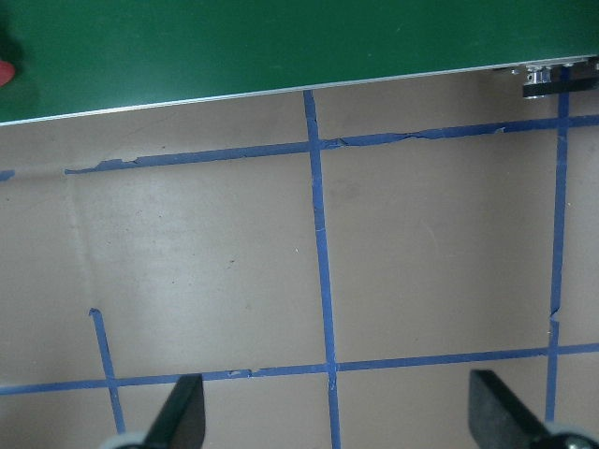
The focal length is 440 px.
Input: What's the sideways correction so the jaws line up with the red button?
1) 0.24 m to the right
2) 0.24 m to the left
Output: 2
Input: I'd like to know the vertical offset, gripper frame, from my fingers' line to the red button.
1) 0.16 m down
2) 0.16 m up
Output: 2
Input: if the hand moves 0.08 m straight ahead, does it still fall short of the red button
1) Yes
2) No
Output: 1
